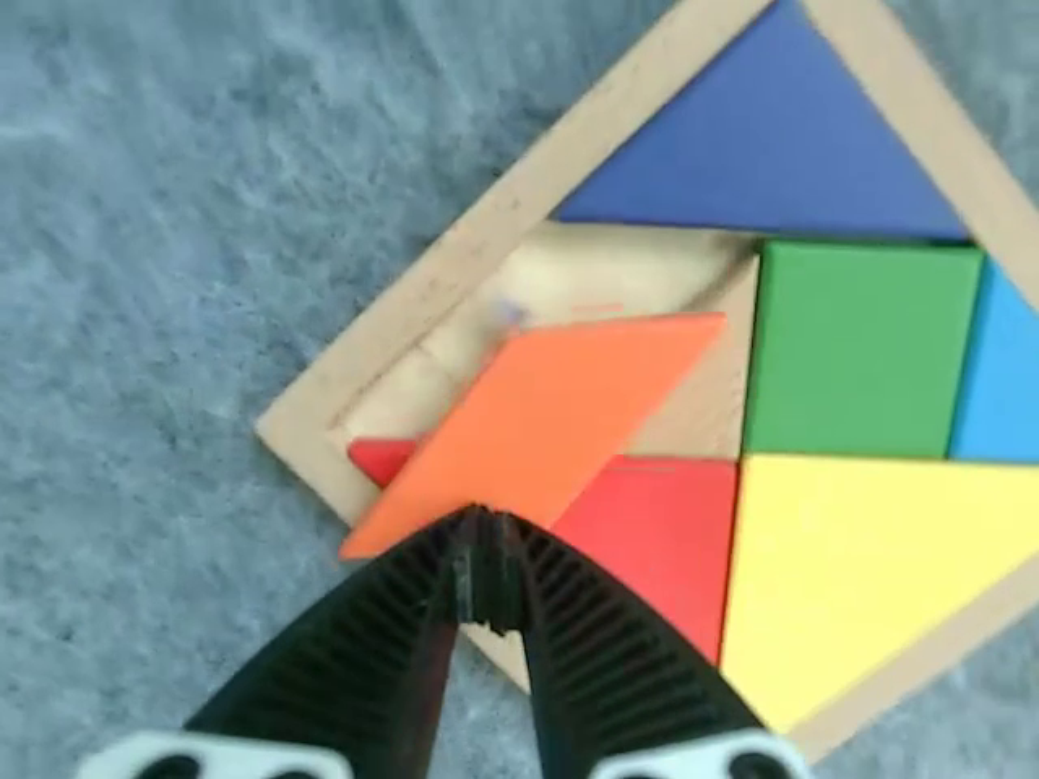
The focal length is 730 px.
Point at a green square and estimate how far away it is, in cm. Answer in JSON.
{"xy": [862, 348], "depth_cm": 12.1}
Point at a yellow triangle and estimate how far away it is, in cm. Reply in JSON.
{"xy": [879, 559], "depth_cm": 13.1}
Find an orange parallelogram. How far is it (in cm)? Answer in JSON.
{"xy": [546, 414], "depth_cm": 12.3}
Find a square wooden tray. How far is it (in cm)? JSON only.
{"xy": [486, 213], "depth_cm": 11.7}
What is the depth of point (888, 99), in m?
0.112
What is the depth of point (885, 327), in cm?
12.0
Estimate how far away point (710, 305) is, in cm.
12.0
